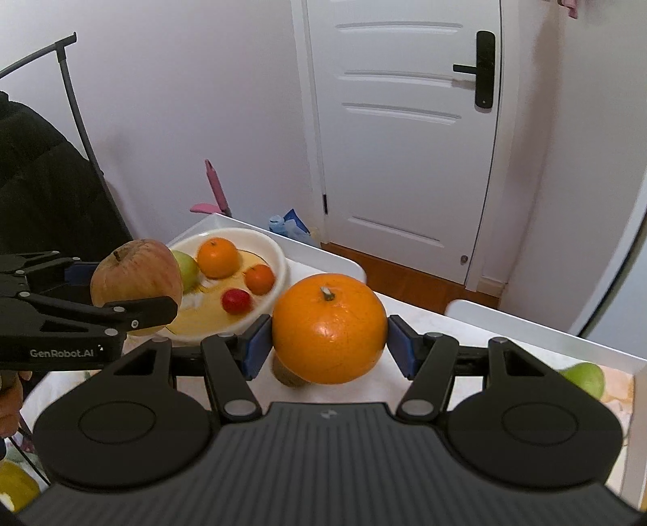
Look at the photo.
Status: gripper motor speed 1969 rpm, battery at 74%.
- distance camera the bowl seen at 279,259
- approx. 374 mm
- depth from camera for the spot at 264,23
- approx. 909 mm
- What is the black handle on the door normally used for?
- It is used to open and close the door.
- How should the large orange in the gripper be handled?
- Hold it firmly enough that it doesn't slip, but gently enough not to bruise or squash it.
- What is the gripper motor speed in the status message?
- The gripper motor speed is 1969 rpm.
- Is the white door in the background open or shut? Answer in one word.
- Shut
